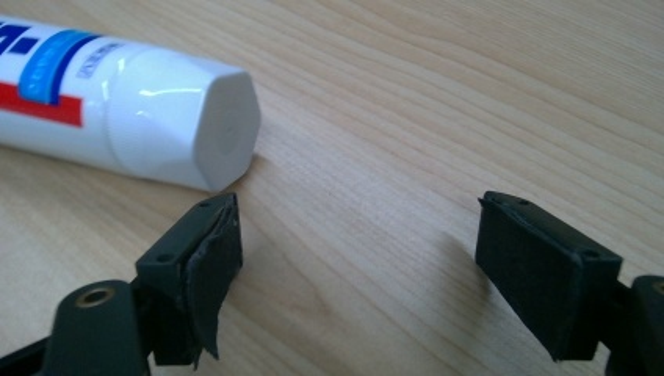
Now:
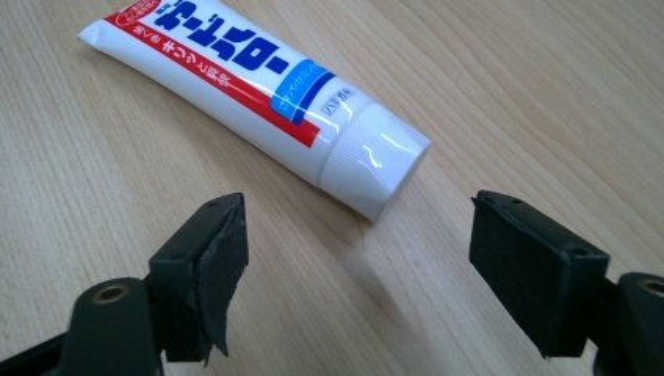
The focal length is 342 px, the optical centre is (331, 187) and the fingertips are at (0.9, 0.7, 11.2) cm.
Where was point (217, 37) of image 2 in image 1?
out of view
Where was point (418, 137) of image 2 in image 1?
[213, 63]
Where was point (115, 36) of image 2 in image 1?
out of view
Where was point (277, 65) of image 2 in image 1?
[24, 45]
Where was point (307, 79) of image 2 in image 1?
[60, 48]
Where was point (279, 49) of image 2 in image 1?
[30, 29]
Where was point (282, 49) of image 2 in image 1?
[35, 28]
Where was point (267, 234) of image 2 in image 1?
[97, 254]
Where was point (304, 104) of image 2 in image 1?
[57, 76]
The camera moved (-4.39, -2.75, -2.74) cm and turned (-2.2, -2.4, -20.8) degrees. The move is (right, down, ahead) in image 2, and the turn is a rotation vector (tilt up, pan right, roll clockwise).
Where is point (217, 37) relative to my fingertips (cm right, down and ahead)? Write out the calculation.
Same point in image 1: out of view, so can't triangulate
Estimated depth ≈ 13.7 cm
Right of the camera = (x - centre x) * depth / focal length = (217 - 331) * 13.7 / 342 = -4.6 cm
Down from the camera = (y - centre y) * depth / focal length = (37 - 187) * 13.7 / 342 = -6.0 cm
From the fingertips = (right, down, depth) - fingertips = (-4.6, -6.0, 13.7) - (0.9, 0.7, 11.2) = (-5.5, -6.7, 2.5) cm
Is that point where the fingertips would close? no
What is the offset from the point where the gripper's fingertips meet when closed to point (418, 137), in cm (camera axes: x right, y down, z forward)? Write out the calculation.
Same point in image 1: (213, 63)
Lens distortion: small
With the camera's turn undone = (213, 63) rotated by (2.2, 2.4, 20.8) degrees = (281, 18)
Shift in x = 281 - 418 = -137 px
Pixels from centre = 281 - 331 = -50 px
Depth = (focal length * move right - pixels from centre * move ahead) / shift = (342 * (-4.39) - (-50) * (-2.74)) / (-137) = (-1501.38 - 137) / (-137) = -1638.38 / (-137) = 12.0 cm
Right of the camera = (x - centre x) * depth / focal length = (418 - 331) * 12.0 / 342 = 3.1 cm
Down from the camera = (y - centre y) * depth / focal length = (137 - 187) * 12.0 / 342 = -1.8 cm
From the fingertips = (right, down, depth) - fingertips = (3.1, -1.8, 12.0) - (0.9, 0.7, 11.2) = (2.2, -2.5, 0.8) cm
Is that point where the fingertips would close? no
